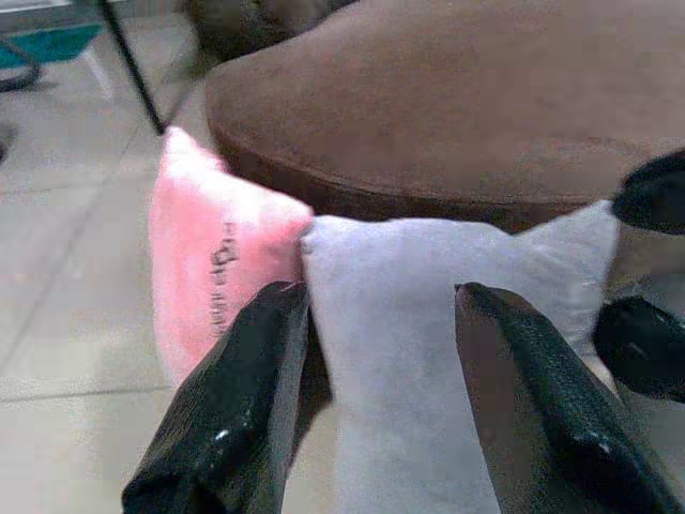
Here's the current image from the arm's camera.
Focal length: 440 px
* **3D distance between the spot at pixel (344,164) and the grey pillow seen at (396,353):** 17 centimetres
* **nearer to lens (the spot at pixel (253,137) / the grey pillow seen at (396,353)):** the grey pillow seen at (396,353)
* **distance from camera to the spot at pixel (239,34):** 52 centimetres
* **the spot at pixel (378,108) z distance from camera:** 40 centimetres
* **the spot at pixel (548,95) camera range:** 38 centimetres
